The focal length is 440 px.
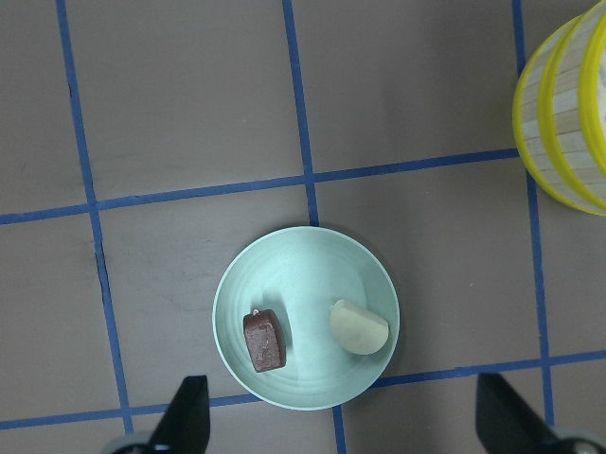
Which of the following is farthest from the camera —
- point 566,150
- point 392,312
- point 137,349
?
point 137,349

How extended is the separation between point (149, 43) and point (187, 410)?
0.448m

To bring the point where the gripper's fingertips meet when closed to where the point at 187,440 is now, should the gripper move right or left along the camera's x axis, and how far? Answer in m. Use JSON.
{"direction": "left", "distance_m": 0.045}

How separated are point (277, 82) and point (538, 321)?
39.0cm

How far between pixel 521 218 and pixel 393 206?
140mm

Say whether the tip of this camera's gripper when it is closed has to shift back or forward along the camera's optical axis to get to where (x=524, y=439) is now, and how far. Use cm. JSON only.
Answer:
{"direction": "back", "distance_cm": 4.6}

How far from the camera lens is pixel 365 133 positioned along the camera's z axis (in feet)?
1.558

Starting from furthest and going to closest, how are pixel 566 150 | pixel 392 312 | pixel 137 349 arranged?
pixel 137 349
pixel 392 312
pixel 566 150

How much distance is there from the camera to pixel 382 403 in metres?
0.499

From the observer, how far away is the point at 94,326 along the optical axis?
0.495 meters

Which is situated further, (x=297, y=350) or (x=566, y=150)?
(x=297, y=350)

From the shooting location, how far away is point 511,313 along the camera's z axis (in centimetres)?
48.9

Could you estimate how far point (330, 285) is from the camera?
485 millimetres

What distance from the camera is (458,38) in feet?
1.529

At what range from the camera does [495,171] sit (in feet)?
1.562

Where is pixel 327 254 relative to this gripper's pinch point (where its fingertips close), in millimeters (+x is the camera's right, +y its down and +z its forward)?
(11, -29, 321)

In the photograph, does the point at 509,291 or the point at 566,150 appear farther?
the point at 509,291

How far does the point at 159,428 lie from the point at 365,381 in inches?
15.31

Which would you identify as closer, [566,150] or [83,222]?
[566,150]

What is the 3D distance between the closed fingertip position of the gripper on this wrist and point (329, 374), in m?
0.346

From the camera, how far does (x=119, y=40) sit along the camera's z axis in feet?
1.541

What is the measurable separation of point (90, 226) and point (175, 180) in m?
0.109

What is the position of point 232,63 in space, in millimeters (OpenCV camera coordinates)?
(-78, -177, 470)

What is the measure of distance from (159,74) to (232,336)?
0.295 meters

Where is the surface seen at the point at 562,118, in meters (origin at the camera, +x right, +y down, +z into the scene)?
(0.223, -0.096, 0.380)

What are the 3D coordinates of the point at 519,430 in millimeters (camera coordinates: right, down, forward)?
(57, 54, 116)

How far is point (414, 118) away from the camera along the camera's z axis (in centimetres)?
47.3
